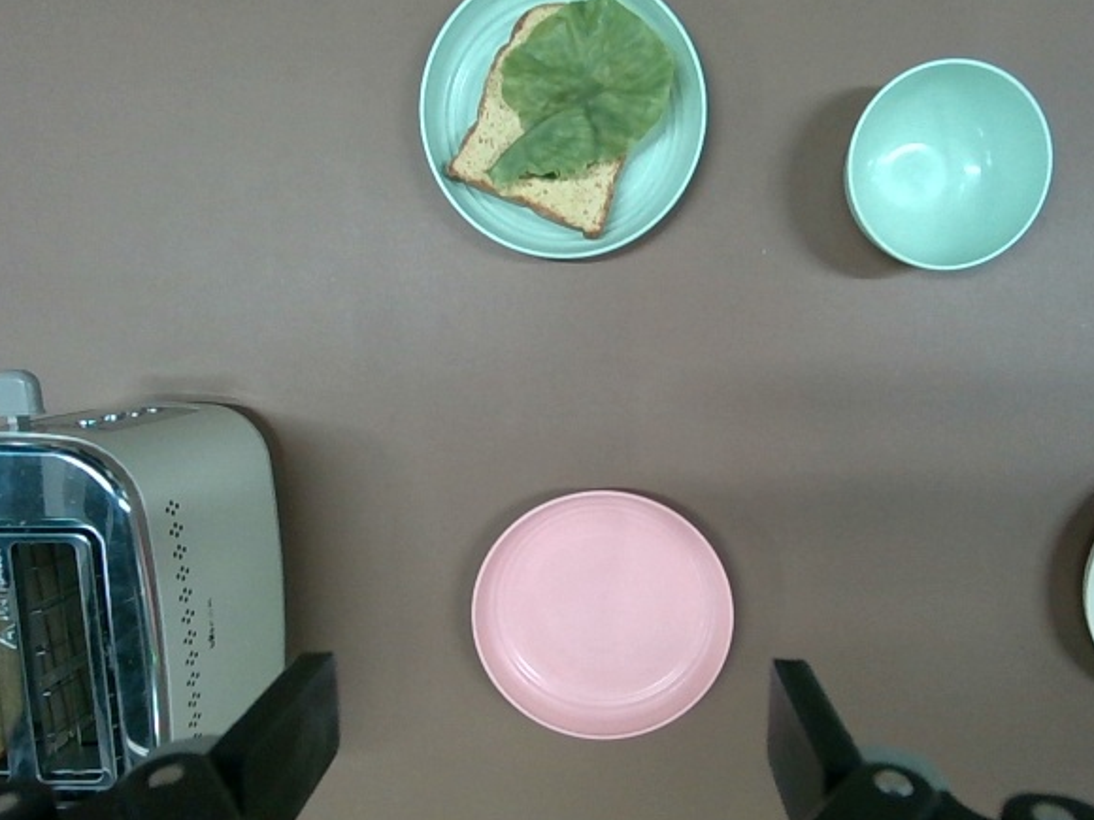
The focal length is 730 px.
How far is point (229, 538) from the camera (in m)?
0.475
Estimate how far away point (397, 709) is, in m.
0.589
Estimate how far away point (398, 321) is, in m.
0.546
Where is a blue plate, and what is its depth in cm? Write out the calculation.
Position in the image: (659, 170)
Endpoints: (421, 110), (706, 110)
Apparent size = 706 - 421 = 285 px
True size: about 19.8 cm
Distance = focal length * true size / apparent size = 730 * 19.8 / 285 = 50.7 cm
